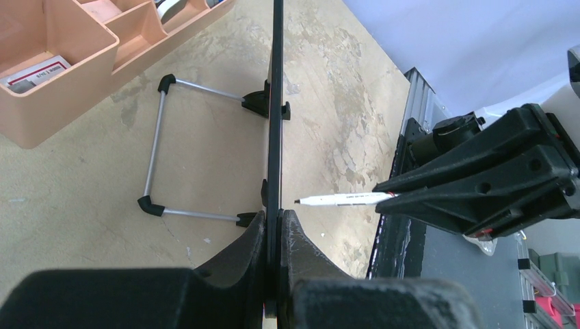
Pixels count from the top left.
- What is the projected distance from the fingertips to the marker @ (355, 199) along the approach direction?
- 2.5 inches
- Would you say the marker @ (355, 199) is left or right of the gripper?
- right
